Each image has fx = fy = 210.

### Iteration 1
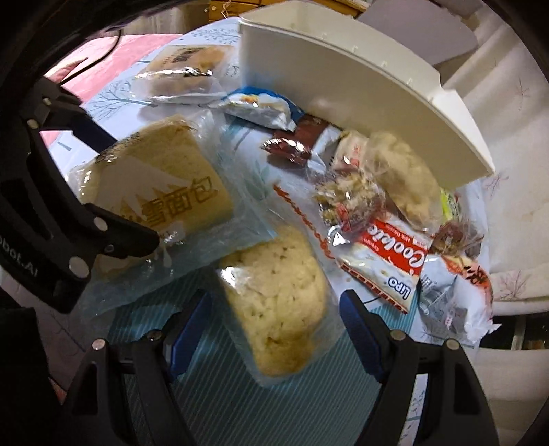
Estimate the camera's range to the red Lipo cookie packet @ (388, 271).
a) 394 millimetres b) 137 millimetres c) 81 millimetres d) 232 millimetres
b)
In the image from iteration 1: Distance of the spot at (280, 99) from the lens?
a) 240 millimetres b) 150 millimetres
b)

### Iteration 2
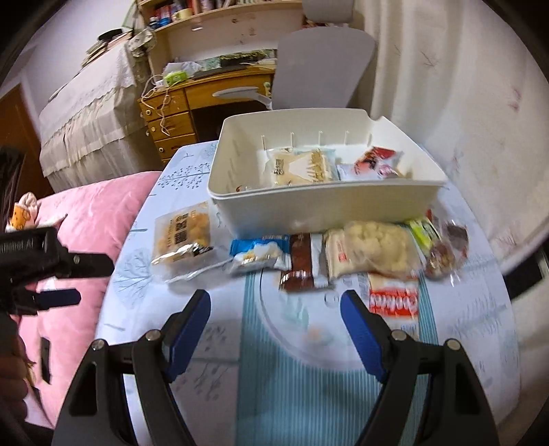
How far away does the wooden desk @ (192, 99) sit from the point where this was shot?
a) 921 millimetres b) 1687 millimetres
a)
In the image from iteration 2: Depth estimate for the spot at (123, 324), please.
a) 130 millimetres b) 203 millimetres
b)
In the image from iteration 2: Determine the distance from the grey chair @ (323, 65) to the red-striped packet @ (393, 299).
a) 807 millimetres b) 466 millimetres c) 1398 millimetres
a)
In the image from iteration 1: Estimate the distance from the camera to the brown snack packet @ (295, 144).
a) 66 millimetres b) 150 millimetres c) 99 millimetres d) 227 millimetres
b)
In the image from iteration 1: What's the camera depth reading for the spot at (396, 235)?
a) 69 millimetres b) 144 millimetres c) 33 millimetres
b)
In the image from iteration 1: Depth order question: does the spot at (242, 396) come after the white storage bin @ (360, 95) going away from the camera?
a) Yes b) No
b)
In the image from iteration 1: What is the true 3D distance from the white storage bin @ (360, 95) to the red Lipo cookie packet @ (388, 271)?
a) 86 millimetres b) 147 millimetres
b)
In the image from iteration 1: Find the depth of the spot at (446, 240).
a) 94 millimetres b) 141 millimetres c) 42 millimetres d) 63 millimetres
b)
